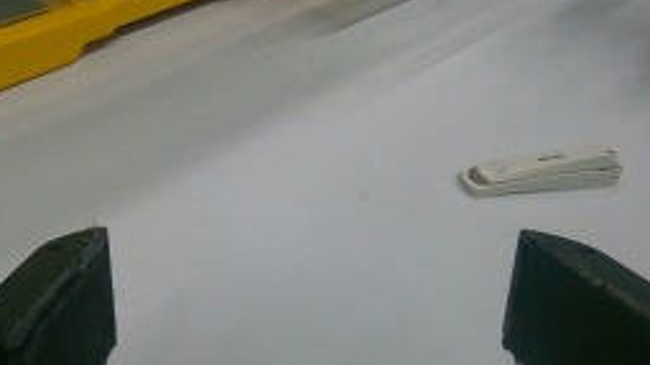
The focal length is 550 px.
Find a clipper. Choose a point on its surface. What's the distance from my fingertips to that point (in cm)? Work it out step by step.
Where the fingertips would meet: at (312, 258), depth ≈ 11.2 cm
Clipper: at (541, 172), depth ≈ 24.0 cm
Ahead = object depth - fingertip depth = 24.0 - 11.2 = 12.8 cm
Right of the fingertips ≈ 11.3 cm
Down from the fingertips ≈ -3.0 cm
Straight-line distance = √(ahead² + right² + down²) = √(12.8² + 11.3² + (-3.0)²) = 17.3 cm
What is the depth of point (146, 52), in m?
0.318
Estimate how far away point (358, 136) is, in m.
0.269
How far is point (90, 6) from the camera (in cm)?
30.3
